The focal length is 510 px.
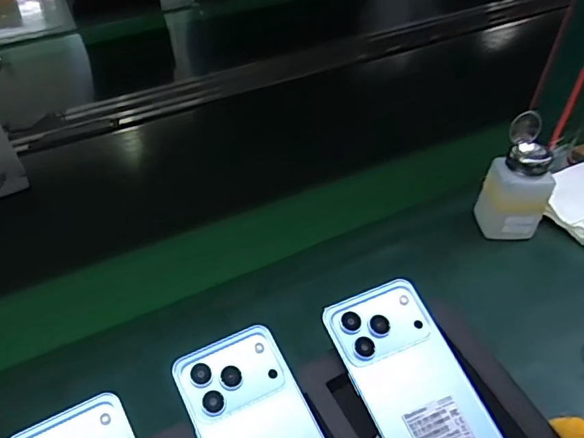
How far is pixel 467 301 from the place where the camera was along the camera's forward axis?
539mm

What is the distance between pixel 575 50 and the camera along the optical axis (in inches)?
22.27

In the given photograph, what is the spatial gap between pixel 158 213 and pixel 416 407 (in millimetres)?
595

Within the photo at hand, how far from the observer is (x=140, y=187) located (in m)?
0.824

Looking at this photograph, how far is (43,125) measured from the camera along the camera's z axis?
0.770 metres

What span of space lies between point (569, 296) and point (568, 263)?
4.5 cm

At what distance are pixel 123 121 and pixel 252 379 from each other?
581 millimetres

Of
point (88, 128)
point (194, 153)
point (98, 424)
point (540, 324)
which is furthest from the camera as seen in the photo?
point (194, 153)

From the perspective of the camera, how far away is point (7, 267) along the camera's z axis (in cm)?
67.8

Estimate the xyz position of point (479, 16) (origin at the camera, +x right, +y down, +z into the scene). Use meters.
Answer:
(0.328, -0.362, 0.978)

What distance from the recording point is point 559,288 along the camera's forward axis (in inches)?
21.94

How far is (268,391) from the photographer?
0.347m

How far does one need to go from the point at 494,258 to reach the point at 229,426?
1.209ft

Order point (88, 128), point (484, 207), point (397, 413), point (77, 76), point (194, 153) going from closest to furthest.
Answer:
point (397, 413) < point (484, 207) < point (88, 128) < point (194, 153) < point (77, 76)

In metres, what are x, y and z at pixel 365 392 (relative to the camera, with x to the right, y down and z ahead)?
(0.049, 0.121, 0.358)

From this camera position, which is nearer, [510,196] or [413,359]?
[413,359]

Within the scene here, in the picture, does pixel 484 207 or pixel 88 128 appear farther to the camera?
pixel 88 128

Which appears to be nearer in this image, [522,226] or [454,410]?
[454,410]

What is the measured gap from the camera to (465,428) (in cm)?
35.7

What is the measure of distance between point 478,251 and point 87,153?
56.5 centimetres

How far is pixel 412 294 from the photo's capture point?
1.296ft

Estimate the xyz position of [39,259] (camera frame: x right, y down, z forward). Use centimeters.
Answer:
(-38.2, 6.1, 71.8)

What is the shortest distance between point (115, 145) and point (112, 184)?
0.063 meters
